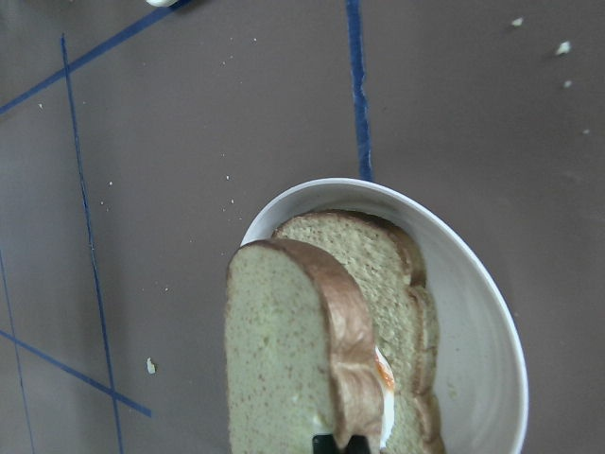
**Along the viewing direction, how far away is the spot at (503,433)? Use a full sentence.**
The camera is separated from the spot at (503,433) by 0.214 meters.

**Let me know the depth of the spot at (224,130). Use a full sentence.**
Measured from the camera, the spot at (224,130) is 0.344 meters away.

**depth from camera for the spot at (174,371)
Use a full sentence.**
The image puts the spot at (174,371) at a depth of 0.450 meters.

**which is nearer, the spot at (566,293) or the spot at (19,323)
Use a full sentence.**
Measured from the camera, the closer of the spot at (566,293) and the spot at (19,323) is the spot at (566,293).

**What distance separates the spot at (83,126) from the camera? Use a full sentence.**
Looking through the camera, the spot at (83,126) is about 0.504 meters away.

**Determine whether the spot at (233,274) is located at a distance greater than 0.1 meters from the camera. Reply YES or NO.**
YES

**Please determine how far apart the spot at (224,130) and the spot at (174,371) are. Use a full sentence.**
Between the spot at (224,130) and the spot at (174,371), the distance is 0.258 meters.

